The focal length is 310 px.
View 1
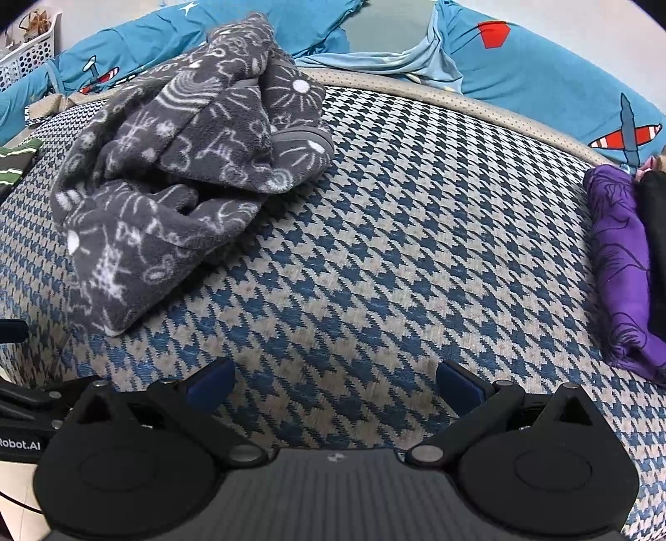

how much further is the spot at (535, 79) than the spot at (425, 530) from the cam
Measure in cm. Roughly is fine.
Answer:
48
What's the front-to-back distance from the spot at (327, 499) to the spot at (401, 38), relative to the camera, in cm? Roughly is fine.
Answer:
58
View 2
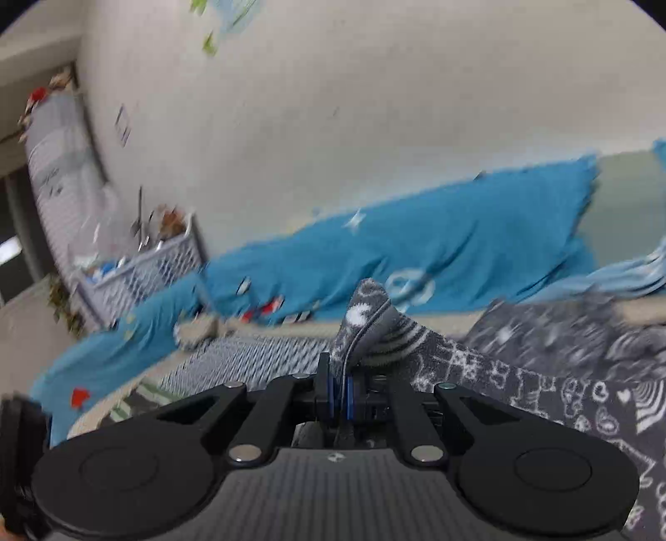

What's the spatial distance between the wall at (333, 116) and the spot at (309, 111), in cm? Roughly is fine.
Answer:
6
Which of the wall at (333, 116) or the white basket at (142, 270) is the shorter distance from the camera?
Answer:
wall
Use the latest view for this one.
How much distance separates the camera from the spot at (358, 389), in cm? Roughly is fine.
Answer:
10
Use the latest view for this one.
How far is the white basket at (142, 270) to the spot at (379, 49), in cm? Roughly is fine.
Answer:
78
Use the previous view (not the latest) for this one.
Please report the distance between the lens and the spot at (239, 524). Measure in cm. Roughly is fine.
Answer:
4
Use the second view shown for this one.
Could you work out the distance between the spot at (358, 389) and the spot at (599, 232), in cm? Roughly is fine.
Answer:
34
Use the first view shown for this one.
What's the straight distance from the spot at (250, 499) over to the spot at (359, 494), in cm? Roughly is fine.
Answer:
2
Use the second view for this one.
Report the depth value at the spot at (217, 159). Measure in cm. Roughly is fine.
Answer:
70
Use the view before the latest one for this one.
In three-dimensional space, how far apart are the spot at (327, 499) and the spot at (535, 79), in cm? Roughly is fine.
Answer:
87
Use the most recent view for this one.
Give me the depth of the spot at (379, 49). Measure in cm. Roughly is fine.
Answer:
38
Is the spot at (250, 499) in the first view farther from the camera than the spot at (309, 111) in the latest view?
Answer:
No.
